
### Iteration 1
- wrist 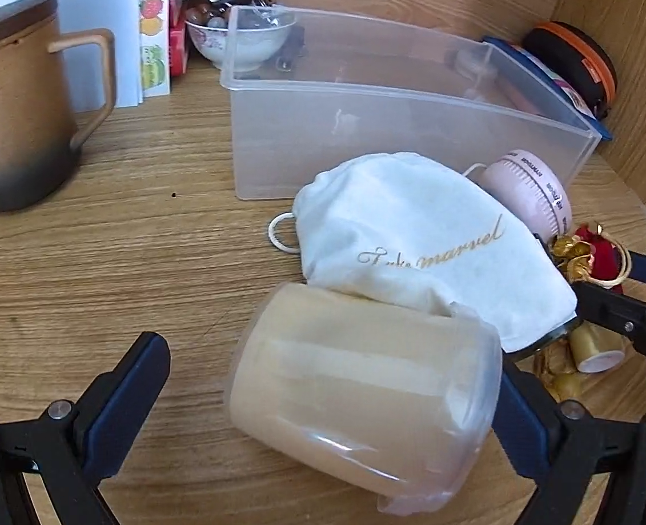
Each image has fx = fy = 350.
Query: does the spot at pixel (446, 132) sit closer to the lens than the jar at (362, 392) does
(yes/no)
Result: no
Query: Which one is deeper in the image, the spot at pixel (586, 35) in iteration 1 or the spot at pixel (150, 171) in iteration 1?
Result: the spot at pixel (586, 35) in iteration 1

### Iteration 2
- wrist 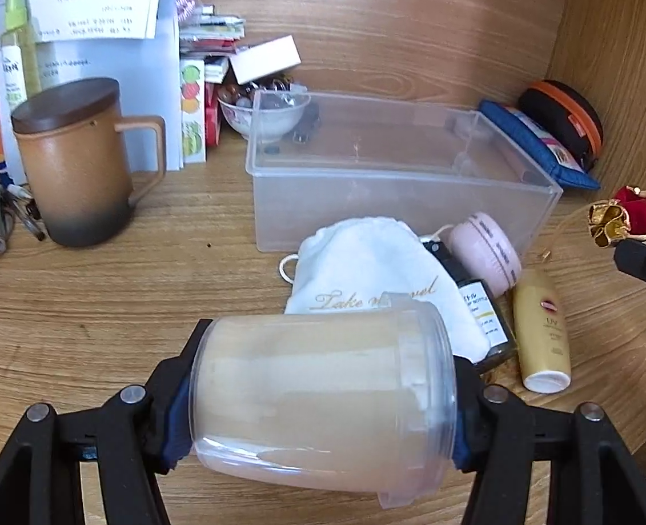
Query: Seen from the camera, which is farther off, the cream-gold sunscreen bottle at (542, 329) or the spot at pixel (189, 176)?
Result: the spot at pixel (189, 176)

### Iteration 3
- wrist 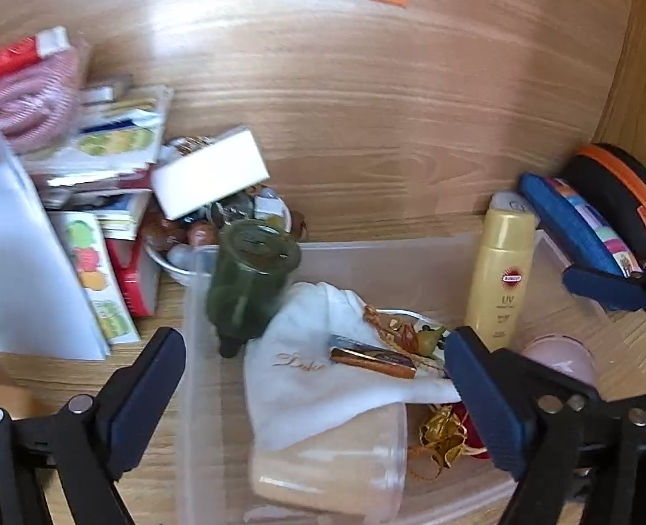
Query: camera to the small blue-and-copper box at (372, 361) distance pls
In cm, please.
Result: 17.0 centimeters
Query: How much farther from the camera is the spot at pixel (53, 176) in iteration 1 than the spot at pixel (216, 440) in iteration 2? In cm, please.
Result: 8.3 centimeters
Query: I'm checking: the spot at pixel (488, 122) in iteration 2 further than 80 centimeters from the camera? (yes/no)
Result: no
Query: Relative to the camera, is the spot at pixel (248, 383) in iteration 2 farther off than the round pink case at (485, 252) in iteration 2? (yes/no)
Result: no
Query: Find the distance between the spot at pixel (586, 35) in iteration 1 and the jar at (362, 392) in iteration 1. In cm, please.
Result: 52.4 centimeters
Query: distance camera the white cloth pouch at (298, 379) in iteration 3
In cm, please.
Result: 14.8 centimeters
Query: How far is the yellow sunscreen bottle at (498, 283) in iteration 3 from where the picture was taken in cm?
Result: 21.2 centimeters
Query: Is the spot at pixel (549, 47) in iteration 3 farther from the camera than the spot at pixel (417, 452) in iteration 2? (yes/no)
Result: yes
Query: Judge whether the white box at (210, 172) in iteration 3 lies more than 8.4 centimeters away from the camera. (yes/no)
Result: yes
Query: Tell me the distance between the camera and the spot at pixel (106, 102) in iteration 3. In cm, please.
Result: 16.9 centimeters
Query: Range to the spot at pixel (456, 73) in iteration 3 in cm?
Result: 26.6 centimeters
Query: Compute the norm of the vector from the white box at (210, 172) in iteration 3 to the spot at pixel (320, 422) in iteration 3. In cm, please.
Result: 15.6 centimeters
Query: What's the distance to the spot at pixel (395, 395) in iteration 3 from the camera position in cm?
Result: 14.3 centimeters
